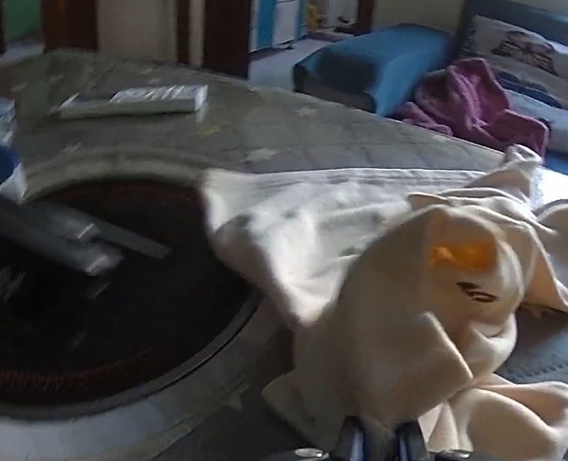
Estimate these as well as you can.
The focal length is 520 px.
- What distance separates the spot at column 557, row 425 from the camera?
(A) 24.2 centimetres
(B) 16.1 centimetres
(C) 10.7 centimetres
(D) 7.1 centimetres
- B
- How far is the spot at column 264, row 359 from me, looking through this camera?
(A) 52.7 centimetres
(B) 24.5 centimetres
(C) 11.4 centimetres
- B
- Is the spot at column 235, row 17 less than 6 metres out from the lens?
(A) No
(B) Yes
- B
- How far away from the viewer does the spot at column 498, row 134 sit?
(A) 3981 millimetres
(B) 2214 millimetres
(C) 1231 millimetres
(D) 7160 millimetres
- C
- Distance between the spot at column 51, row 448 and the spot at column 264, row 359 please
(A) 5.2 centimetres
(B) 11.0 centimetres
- B
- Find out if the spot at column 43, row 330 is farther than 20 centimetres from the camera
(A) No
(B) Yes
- B
